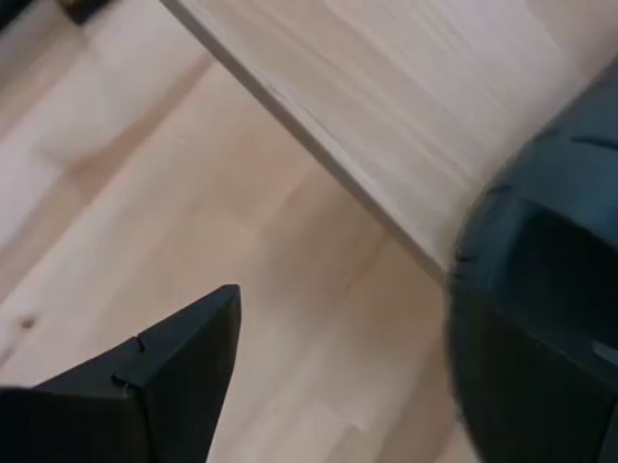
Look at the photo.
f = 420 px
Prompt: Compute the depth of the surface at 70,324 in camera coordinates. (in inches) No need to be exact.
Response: around 10 in

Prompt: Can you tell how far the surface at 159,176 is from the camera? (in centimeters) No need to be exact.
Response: around 26 cm

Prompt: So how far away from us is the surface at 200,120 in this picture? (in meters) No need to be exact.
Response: around 0.27 m

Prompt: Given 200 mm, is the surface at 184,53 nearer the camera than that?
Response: nope

